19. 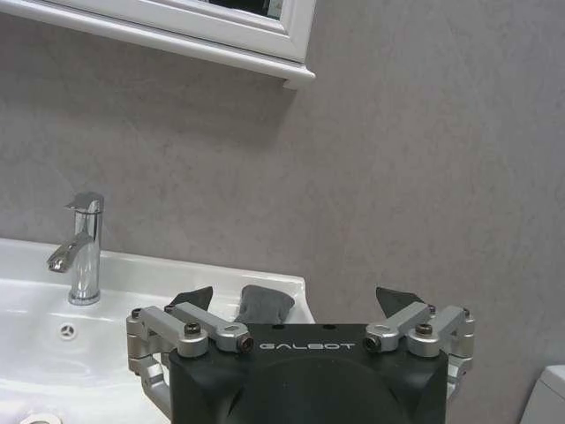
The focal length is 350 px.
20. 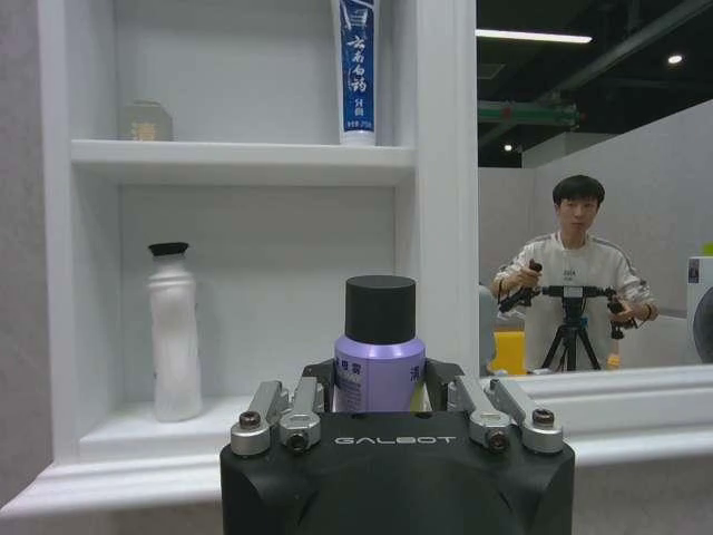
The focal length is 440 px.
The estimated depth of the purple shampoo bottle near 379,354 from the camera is 0.20 meters.
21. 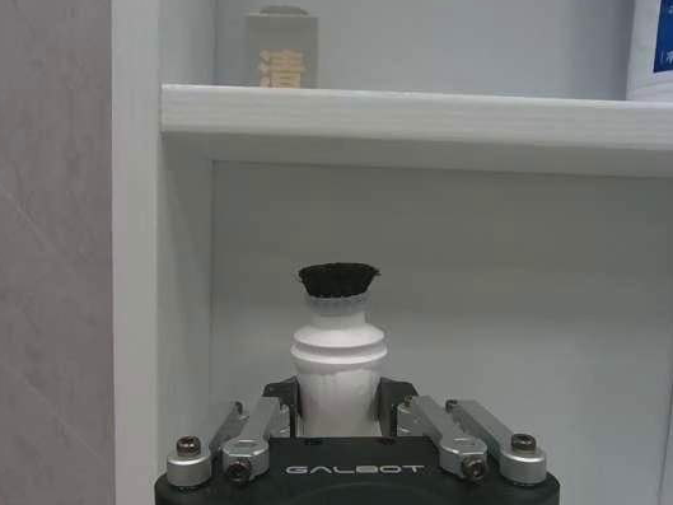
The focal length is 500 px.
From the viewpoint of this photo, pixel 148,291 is 0.19 meters away.
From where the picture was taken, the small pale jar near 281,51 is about 0.22 meters away.
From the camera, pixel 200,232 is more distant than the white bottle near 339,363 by 0.04 meters.
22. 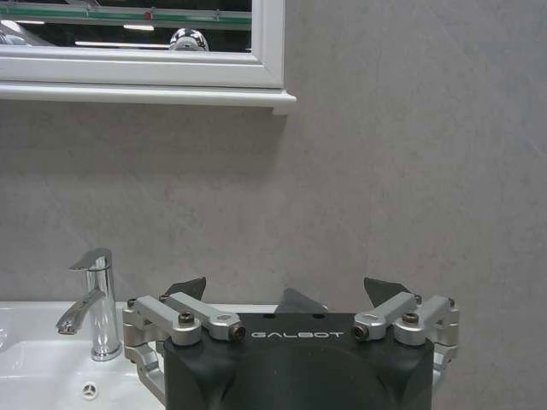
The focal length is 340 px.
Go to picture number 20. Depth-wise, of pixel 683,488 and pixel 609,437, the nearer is pixel 609,437.
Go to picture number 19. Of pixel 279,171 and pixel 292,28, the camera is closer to pixel 292,28.
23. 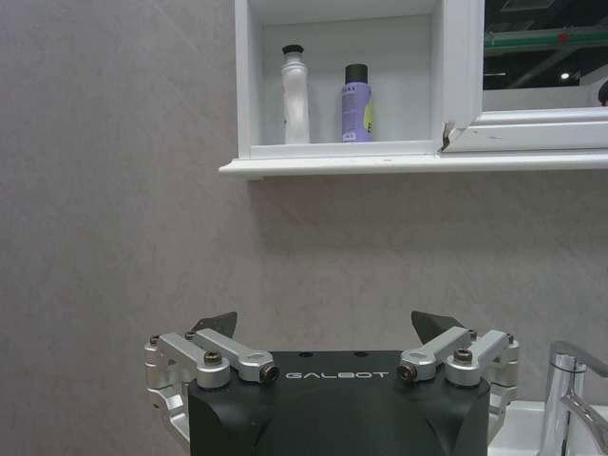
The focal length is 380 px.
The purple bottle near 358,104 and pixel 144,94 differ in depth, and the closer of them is the purple bottle near 358,104.
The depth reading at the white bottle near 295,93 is 0.54 meters.
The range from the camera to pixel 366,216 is 0.61 meters.
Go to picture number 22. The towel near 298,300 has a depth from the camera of 0.61 meters.
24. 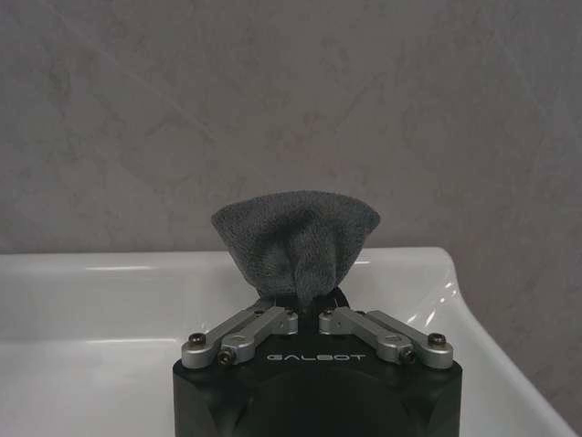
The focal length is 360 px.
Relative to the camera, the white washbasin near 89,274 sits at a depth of 0.28 meters.
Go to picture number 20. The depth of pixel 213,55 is 0.42 meters.
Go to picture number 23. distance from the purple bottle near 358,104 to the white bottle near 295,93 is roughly 0.09 meters
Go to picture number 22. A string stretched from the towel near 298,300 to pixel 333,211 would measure 0.18 meters.
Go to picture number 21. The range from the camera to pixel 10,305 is 0.29 meters.
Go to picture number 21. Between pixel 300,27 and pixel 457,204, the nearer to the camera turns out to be pixel 300,27.
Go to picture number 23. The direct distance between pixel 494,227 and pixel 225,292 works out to 0.46 meters.
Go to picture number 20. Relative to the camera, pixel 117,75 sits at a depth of 0.41 meters.
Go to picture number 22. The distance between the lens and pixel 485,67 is 0.61 meters.
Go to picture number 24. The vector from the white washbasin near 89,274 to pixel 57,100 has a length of 0.13 meters.
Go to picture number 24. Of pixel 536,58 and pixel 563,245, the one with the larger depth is pixel 563,245.
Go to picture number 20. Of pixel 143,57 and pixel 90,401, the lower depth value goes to pixel 90,401.
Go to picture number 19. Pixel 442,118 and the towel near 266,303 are 0.51 meters apart.
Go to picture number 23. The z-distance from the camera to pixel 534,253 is 0.58 meters.
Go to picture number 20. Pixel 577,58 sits 3.85 meters from the camera.
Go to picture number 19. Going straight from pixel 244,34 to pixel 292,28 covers 0.07 meters.
